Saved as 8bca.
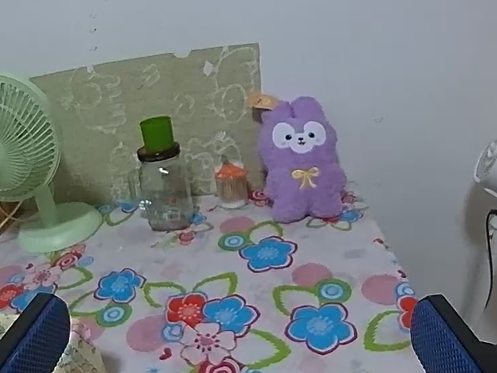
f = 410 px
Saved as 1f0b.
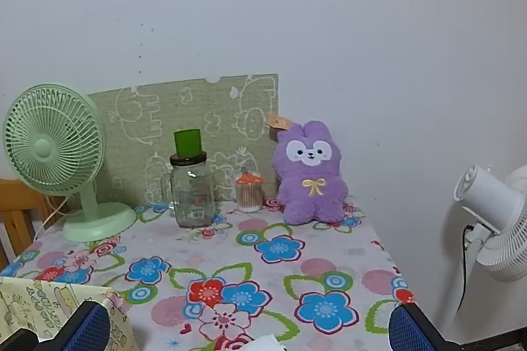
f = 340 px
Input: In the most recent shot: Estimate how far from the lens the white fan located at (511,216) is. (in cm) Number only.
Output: 57.7
